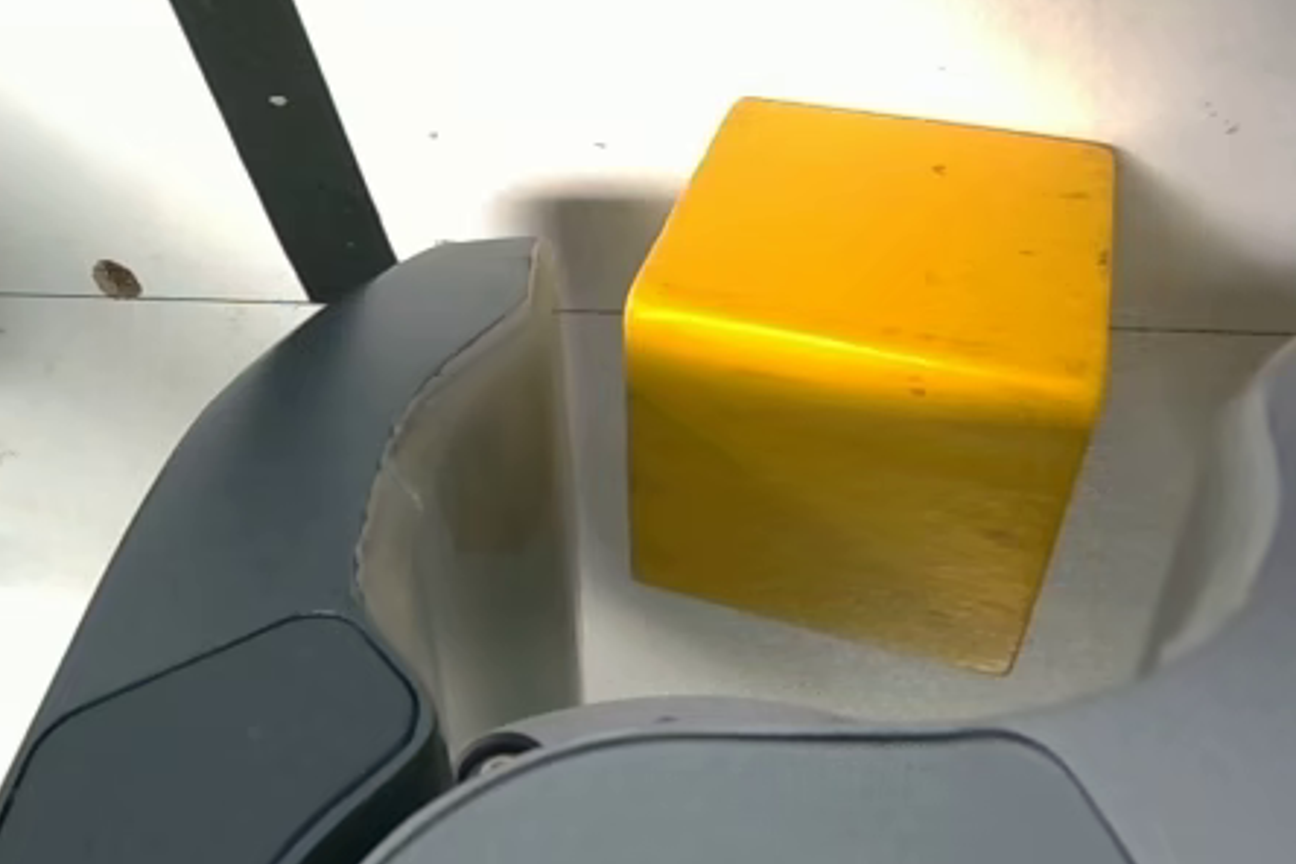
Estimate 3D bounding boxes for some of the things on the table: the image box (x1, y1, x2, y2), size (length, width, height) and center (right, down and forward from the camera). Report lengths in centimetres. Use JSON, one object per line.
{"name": "yellow cube", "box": [625, 99, 1112, 671], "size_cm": [3.9, 3.5, 4.3], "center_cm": [2.3, -0.9, 12.0]}

